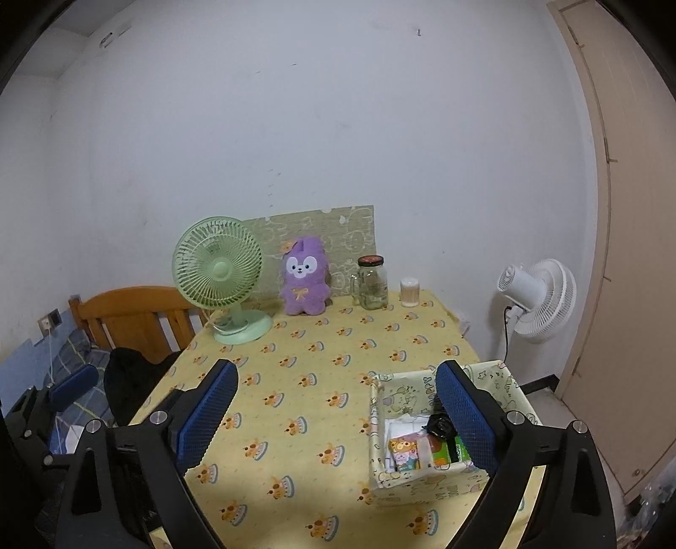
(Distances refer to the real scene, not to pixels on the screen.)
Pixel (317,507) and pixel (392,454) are 12 centimetres apart.
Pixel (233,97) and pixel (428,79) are 62 centimetres apart.
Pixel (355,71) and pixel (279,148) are 35 centimetres apart.
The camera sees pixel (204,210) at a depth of 74 centimetres.
